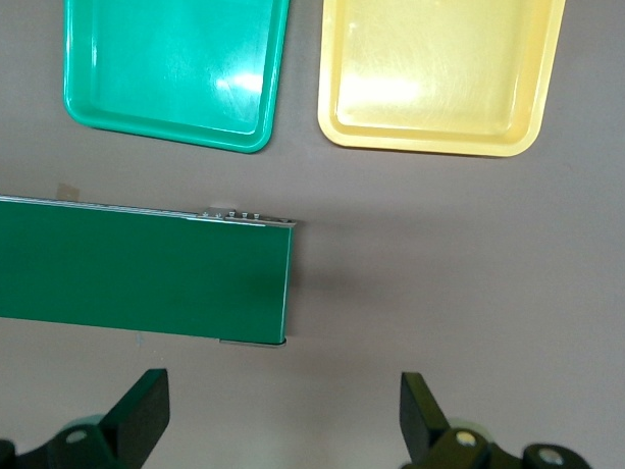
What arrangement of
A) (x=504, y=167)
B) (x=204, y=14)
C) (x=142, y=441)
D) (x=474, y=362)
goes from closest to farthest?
(x=142, y=441), (x=204, y=14), (x=504, y=167), (x=474, y=362)

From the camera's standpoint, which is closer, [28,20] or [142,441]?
[142,441]

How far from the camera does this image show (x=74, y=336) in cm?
57.4

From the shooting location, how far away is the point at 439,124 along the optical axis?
1.613ft

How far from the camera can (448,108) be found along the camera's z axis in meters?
0.487

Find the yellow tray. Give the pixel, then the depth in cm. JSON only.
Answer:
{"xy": [439, 68], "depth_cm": 47.6}

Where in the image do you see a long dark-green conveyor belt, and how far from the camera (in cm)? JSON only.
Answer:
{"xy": [140, 268], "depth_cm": 47.1}

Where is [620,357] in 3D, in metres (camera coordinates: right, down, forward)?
(0.443, 0.177, 0.558)

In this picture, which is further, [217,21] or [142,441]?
[217,21]

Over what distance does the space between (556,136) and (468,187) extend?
4.84 inches

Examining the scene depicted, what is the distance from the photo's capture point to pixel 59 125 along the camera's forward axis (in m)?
0.505

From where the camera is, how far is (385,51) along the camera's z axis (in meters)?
0.473

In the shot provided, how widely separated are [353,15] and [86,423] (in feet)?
1.590

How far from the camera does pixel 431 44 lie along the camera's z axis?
0.470 m

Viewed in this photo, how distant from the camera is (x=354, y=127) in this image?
0.490 m

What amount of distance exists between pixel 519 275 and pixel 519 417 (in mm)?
227

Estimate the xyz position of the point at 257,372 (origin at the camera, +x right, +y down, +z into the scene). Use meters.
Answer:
(-0.081, 0.203, 0.579)

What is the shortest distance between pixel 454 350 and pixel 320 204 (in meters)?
0.285

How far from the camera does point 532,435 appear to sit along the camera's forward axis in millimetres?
592
